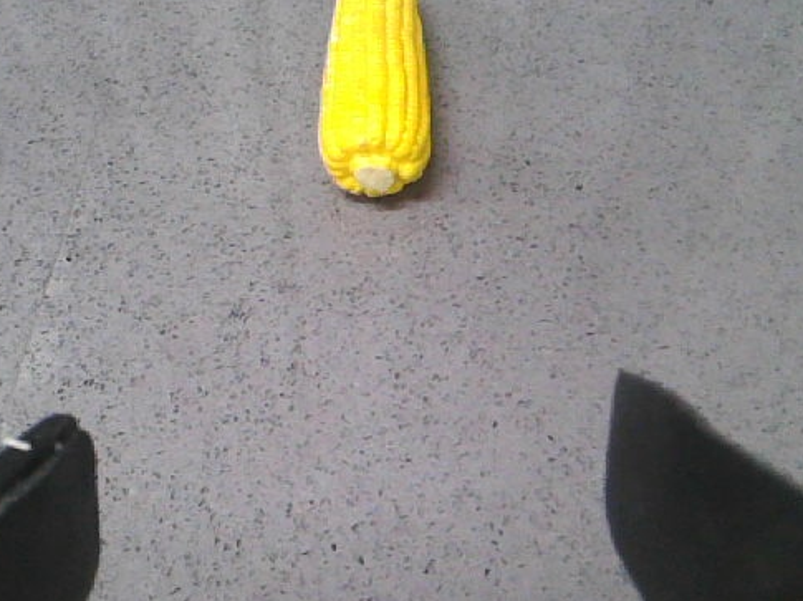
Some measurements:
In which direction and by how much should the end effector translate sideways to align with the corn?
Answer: 0.9 centimeters right
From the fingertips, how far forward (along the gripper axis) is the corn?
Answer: 26.4 centimeters
